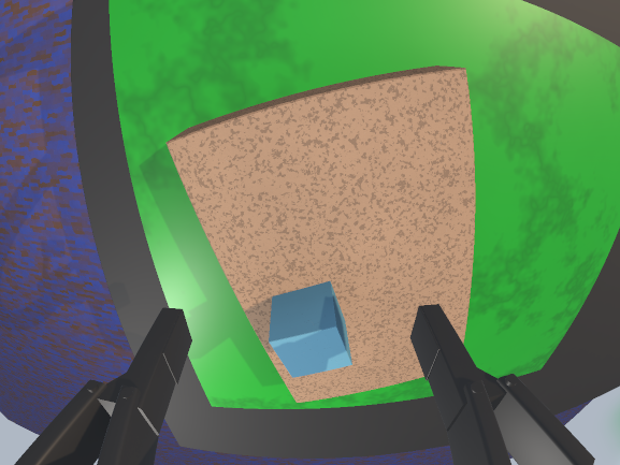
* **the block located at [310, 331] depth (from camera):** 153 mm
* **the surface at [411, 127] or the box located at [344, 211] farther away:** The box located at [344, 211]
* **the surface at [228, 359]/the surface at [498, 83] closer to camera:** The surface at [498, 83]
